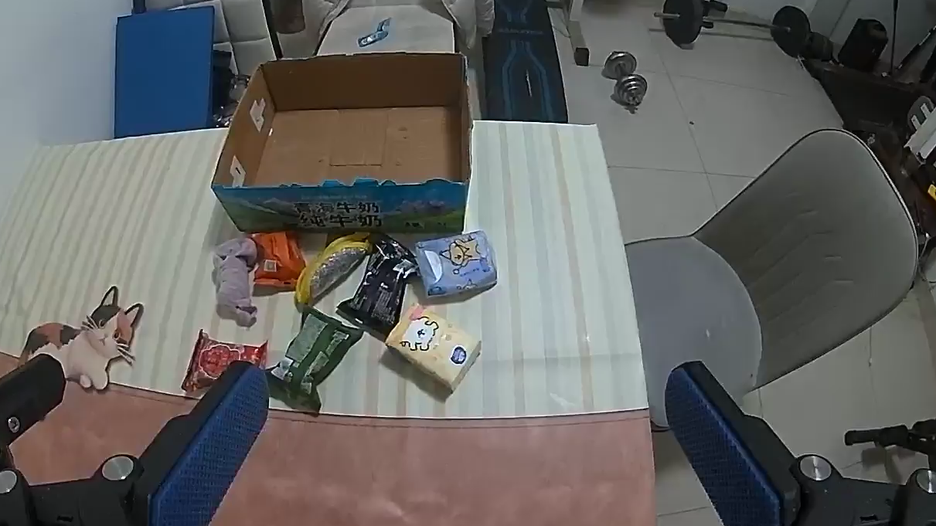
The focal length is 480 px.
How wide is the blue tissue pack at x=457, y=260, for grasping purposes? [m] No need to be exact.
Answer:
About 0.09 m across.
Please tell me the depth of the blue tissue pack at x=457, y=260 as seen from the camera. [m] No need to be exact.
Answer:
Roughly 0.57 m.
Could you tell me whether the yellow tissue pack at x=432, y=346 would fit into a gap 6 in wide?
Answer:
yes
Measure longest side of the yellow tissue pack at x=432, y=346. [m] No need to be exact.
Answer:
That's around 0.09 m.
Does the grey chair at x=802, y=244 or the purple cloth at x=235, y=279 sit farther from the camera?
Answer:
The grey chair.
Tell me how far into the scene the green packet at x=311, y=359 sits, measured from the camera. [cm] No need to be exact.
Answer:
Around 49 cm.
